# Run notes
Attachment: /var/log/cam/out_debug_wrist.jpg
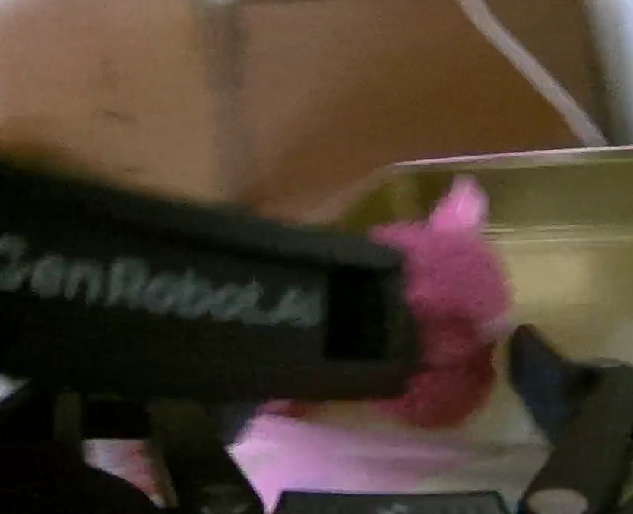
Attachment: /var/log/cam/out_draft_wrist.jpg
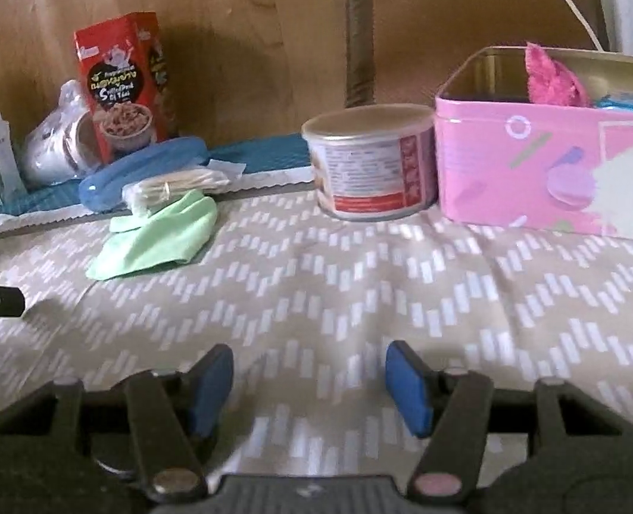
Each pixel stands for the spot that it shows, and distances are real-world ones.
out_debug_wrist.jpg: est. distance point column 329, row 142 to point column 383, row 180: 11.0 cm
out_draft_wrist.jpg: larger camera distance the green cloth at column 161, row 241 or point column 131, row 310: the green cloth at column 161, row 241
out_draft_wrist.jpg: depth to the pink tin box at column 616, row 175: 17.0 cm
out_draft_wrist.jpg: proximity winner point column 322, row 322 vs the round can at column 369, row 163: point column 322, row 322
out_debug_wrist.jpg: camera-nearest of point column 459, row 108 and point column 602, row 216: point column 602, row 216
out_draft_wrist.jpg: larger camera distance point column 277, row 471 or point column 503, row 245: point column 503, row 245
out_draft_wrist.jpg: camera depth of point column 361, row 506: 5.3 cm
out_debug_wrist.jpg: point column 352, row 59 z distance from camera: 45.0 cm
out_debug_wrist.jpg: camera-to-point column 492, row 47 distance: 43.4 cm
